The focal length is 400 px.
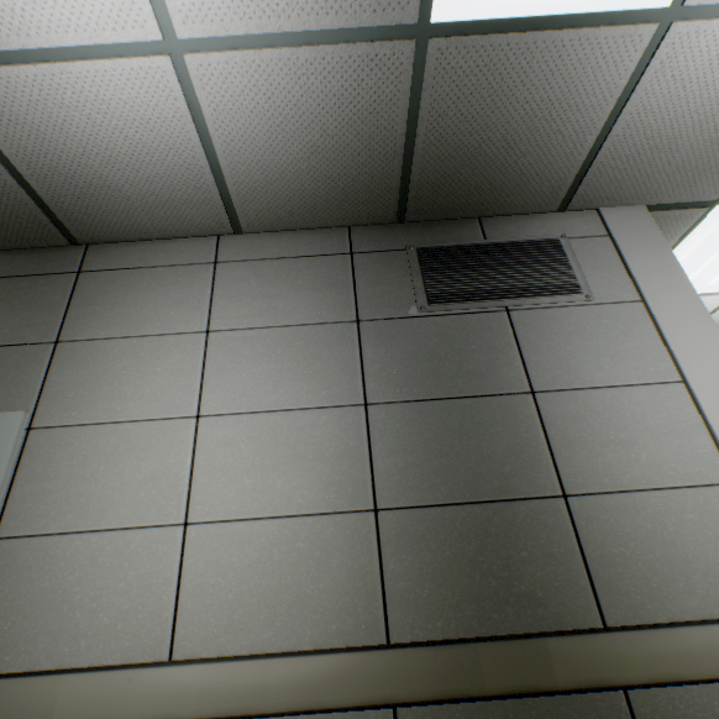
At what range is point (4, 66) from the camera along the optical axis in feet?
5.17

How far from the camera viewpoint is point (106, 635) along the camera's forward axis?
146 cm

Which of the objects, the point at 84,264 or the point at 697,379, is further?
the point at 84,264

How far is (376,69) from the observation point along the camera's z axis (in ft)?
5.66

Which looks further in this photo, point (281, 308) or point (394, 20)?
point (281, 308)

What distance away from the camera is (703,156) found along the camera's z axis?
2.27 m

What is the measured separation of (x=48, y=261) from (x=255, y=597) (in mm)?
2285

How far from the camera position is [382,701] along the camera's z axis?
1.35 m

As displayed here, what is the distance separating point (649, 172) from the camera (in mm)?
2330

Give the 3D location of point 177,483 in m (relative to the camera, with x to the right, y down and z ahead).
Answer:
(-0.82, 0.56, 1.73)

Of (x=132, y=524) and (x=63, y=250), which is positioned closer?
(x=132, y=524)

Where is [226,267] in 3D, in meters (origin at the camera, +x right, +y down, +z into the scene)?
(-0.79, -0.54, 2.33)

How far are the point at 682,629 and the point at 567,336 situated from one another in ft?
4.19

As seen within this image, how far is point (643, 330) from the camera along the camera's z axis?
2.13m

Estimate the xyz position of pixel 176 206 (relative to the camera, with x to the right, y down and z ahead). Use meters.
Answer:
(-1.04, -0.86, 2.22)

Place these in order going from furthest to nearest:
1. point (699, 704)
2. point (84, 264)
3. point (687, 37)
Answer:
1. point (84, 264)
2. point (687, 37)
3. point (699, 704)

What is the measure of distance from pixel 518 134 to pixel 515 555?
6.51 feet

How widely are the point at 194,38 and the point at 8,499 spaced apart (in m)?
2.10

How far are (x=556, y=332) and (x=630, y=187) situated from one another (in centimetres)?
108

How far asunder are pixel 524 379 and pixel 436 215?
114cm

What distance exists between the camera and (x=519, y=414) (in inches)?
74.8

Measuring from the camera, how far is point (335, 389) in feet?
6.41

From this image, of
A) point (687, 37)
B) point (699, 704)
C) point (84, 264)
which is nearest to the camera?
point (699, 704)
